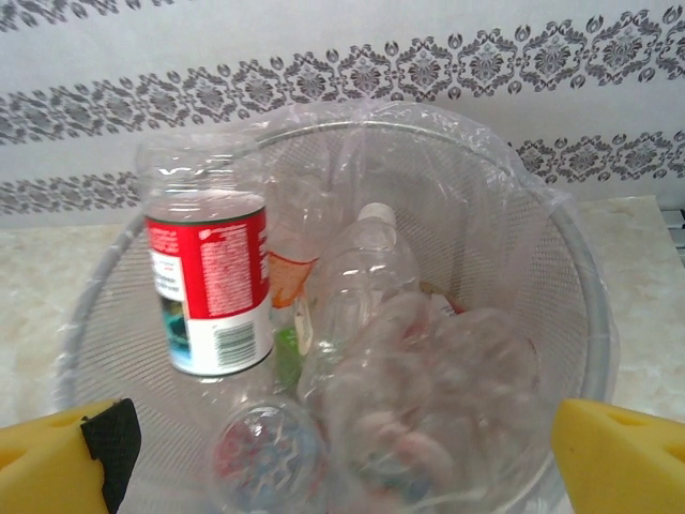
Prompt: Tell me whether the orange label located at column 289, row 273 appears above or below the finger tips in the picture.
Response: above

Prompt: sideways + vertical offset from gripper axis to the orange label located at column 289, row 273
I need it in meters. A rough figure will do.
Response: left by 0.04 m and down by 0.06 m

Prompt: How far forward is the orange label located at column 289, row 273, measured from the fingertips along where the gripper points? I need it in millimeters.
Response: approx. 187 mm

